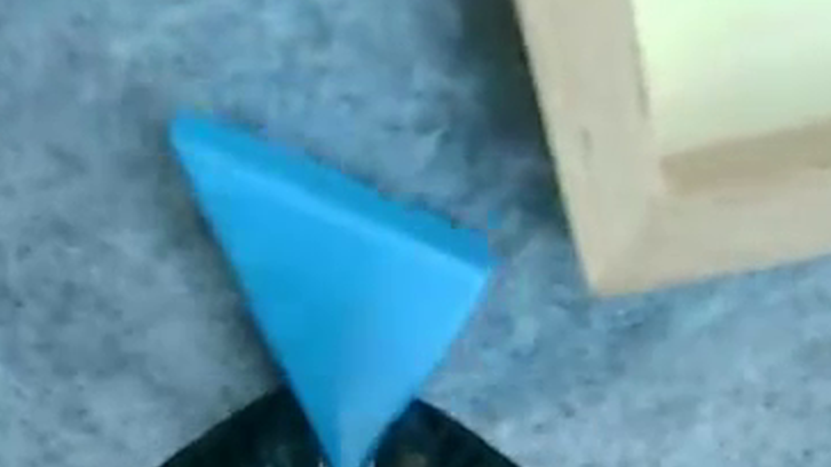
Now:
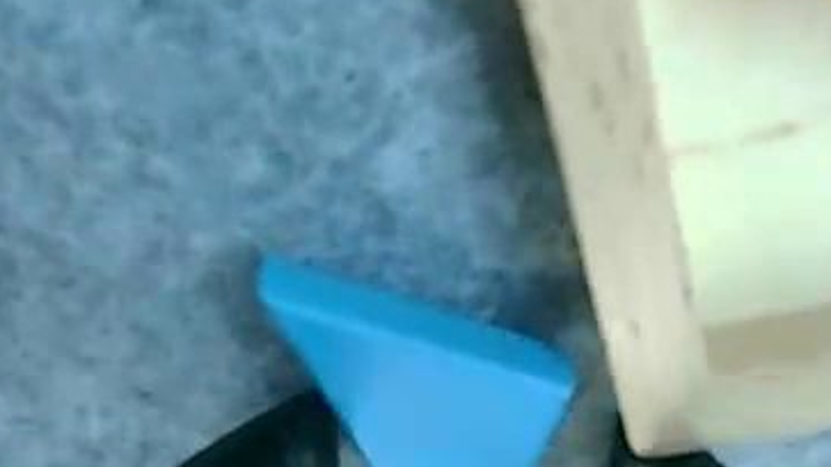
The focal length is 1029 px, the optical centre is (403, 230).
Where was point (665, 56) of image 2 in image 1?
out of view
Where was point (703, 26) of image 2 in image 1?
out of view
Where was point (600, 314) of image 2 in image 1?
[549, 126]
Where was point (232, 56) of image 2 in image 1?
out of view
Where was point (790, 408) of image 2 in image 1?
[756, 236]
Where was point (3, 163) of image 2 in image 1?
out of view
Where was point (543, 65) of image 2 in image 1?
out of view
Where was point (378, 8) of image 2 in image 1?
out of view
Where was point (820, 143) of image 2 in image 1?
out of view
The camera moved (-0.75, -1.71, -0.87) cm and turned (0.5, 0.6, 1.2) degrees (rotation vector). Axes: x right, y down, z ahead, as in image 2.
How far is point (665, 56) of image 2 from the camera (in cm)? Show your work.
Same point in image 1: out of view, so can't triangulate
Estimated depth ≈ 9.3 cm
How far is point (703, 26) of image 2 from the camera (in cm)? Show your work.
Same point in image 1: out of view, so can't triangulate
Estimated depth ≈ 9.2 cm
